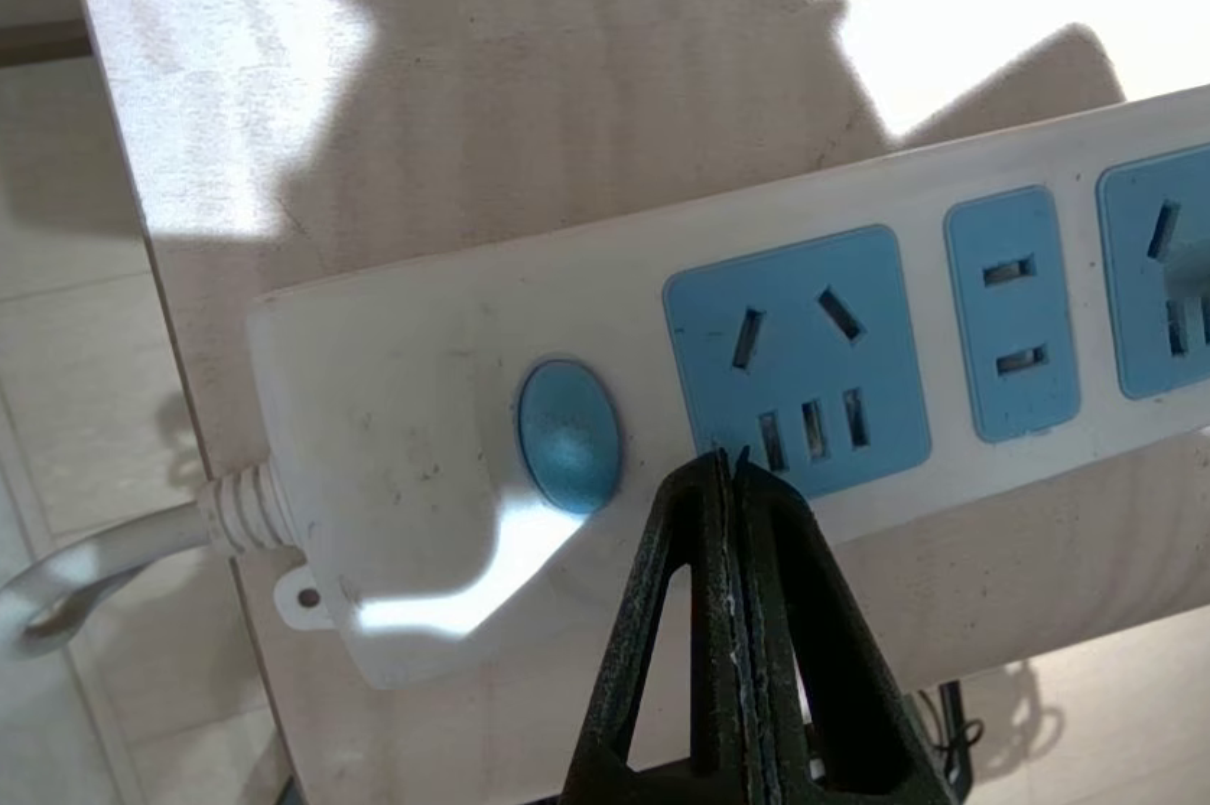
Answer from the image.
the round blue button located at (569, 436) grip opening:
1.3 cm.
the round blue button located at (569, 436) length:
2.0 cm.
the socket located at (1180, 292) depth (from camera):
13.6 cm.
